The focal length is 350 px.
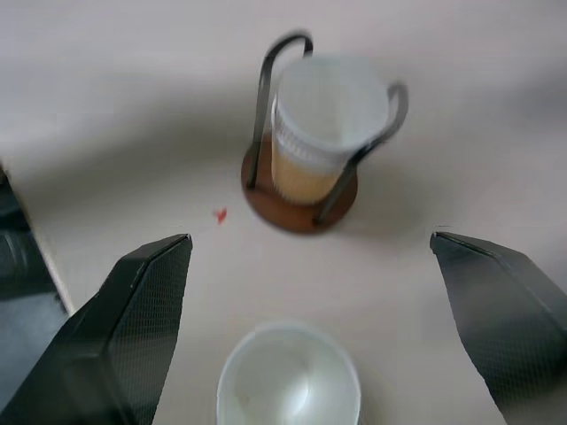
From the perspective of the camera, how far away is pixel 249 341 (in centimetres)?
20.3

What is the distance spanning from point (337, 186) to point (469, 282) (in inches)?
7.12

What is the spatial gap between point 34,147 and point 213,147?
0.493ft

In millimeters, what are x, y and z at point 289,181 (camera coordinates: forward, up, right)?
(274, 24, 7)

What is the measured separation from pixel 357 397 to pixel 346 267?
12.0 centimetres

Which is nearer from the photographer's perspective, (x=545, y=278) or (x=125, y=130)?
(x=545, y=278)

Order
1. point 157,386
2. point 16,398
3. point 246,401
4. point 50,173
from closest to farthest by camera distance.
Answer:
point 16,398 → point 157,386 → point 246,401 → point 50,173

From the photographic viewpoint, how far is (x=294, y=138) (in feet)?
0.709

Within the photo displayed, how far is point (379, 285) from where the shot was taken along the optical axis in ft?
0.949

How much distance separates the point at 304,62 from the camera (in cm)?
22.0

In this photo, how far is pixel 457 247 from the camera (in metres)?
0.090

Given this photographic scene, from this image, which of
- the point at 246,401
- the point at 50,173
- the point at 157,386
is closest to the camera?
the point at 157,386

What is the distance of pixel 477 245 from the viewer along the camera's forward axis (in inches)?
3.27

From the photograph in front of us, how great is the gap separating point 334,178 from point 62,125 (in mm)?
241

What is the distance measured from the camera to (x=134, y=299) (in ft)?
0.214

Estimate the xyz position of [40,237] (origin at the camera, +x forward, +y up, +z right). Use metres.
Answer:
(0.269, -0.020, -0.186)

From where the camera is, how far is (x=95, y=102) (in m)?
0.317

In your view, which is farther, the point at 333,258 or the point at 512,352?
the point at 333,258

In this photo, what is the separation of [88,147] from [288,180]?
178 millimetres

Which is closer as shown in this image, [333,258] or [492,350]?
[492,350]

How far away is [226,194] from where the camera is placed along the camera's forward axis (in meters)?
0.302

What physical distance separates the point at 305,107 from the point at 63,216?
211 mm

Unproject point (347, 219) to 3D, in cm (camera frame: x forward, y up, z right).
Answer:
(30.9, -0.6, 6.0)
